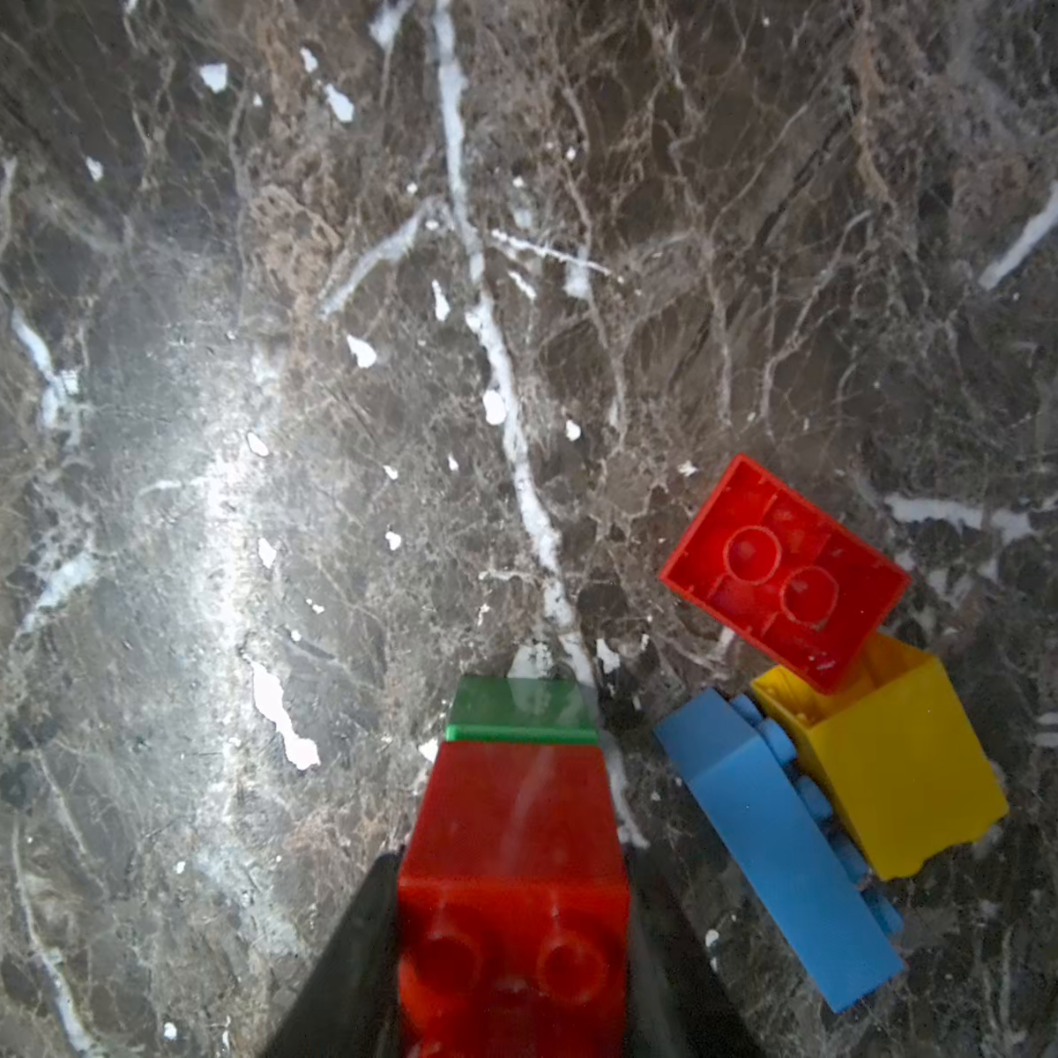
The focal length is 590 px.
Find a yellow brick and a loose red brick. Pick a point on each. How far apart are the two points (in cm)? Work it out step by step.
Yellow brick: at (891, 778), depth ≈ 13.0 cm
Loose red brick: at (786, 571), depth ≈ 13.5 cm
Offset across the image ≈ 4.7 cm
Depth offset = 13.5 − 13.0 = 0.5 cm
Distance = √(offset across the image² + depth offset²) = √(4.7² + 0.5²) = 4.7 cm
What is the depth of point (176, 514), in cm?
15.6
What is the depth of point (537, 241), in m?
0.147
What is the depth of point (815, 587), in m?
0.135
